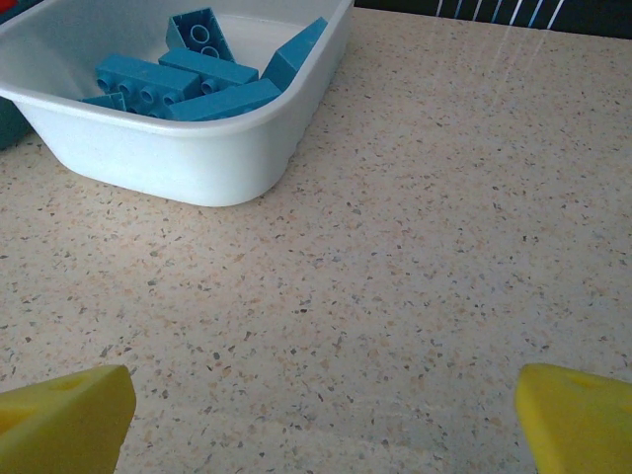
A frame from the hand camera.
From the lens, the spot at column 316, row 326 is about 18 cm away.
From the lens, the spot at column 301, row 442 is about 15 cm away.
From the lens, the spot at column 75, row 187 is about 22 cm away.
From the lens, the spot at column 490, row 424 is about 15 cm away.
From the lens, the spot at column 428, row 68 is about 32 cm away.
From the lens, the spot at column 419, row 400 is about 16 cm away.
